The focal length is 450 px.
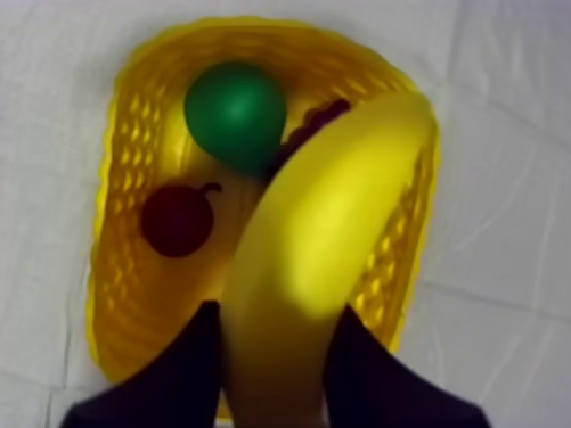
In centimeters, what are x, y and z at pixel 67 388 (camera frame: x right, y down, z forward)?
(-17.6, 14.1, 30.7)

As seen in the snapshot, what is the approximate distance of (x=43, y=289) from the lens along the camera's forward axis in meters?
0.292

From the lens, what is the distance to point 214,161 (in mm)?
301

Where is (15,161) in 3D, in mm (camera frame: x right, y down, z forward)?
(-193, -38, 273)

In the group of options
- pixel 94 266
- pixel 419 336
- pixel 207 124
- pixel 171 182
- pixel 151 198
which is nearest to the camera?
pixel 94 266

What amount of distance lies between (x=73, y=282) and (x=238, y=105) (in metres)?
0.178

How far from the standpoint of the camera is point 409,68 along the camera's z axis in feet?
1.076

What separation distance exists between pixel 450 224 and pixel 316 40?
0.212m

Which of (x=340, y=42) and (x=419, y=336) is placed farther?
(x=419, y=336)

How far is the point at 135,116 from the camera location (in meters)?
0.228

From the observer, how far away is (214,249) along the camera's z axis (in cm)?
31.2

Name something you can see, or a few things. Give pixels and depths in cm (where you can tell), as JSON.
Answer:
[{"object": "banana", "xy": [323, 250]}, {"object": "yellow basket", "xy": [123, 263], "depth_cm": 25.3}]

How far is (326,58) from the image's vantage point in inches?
9.57

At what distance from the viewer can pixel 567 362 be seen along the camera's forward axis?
0.431 meters

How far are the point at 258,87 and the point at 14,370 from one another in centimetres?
29.0

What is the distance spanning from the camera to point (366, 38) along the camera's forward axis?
1.037 feet

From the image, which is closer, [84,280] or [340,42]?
[340,42]

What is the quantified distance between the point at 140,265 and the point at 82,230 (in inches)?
2.11
